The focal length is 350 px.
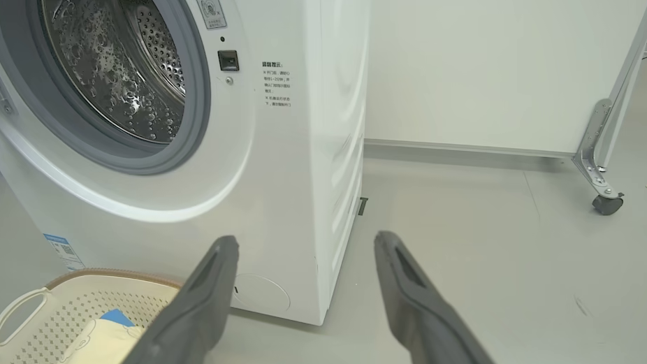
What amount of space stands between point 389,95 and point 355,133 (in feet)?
1.12

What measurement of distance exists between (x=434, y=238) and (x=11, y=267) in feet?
3.29

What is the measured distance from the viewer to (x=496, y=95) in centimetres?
92.5

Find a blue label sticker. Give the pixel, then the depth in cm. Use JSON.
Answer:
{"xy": [60, 245], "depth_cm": 66.3}

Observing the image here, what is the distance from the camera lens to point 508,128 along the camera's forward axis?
3.172 feet

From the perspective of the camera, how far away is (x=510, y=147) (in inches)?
39.18

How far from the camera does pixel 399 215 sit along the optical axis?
0.88 metres

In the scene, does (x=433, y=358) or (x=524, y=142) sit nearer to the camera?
(x=433, y=358)

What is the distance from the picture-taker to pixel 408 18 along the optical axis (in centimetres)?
86.5

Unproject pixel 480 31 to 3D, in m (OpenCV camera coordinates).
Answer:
(0.370, -0.354, 0.853)

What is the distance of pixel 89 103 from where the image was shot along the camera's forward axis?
1.740 feet

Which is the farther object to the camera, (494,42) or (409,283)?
(494,42)

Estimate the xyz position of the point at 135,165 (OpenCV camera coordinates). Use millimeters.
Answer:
(-281, -25, 507)

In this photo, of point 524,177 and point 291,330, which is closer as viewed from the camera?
point 291,330

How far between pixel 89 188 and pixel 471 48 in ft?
2.89

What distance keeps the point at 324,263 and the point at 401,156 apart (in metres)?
0.68

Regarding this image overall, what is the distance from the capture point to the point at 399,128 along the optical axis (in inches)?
40.23

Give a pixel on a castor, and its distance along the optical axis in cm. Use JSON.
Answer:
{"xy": [608, 202], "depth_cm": 84.1}

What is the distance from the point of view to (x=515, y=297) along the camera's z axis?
2.177ft
